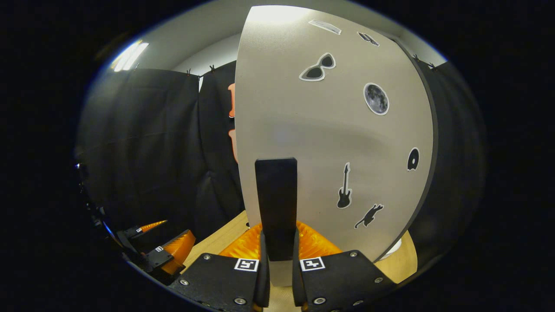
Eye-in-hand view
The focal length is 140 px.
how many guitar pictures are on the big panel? There is one guitar picture on the panel.
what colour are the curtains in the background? The curtains are black.
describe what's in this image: A fisheye wrist-camera view shows a gripper with black and orange parts in front of a large pale panel with stickers such as sunglasses, a moon and a guitar, with black curtains behind.
From where the camera stands, is the spot at x=350, y=248 or the spot @ x=276, y=208 closer? the spot @ x=276, y=208
Measure how far the spot at x=387, y=177 and the spot @ x=276, y=208 are from each other. 6.6 inches
